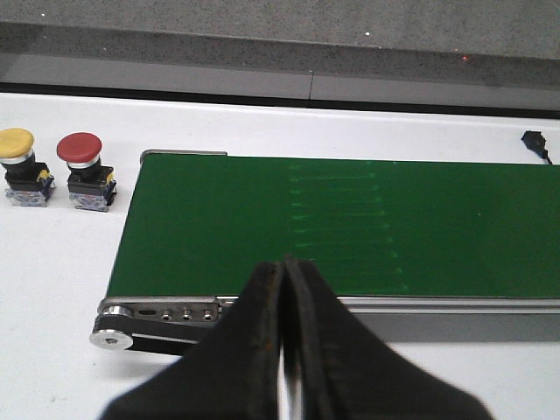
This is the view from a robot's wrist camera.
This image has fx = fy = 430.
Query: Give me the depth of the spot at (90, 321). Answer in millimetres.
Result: 355 millimetres
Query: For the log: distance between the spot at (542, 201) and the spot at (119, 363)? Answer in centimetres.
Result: 38.7 centimetres
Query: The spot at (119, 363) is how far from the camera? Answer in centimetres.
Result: 33.4 centimetres
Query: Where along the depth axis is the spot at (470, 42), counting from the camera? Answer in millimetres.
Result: 543 millimetres
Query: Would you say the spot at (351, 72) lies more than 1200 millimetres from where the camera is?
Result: no
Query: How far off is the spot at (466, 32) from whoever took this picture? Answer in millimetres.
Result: 562 millimetres
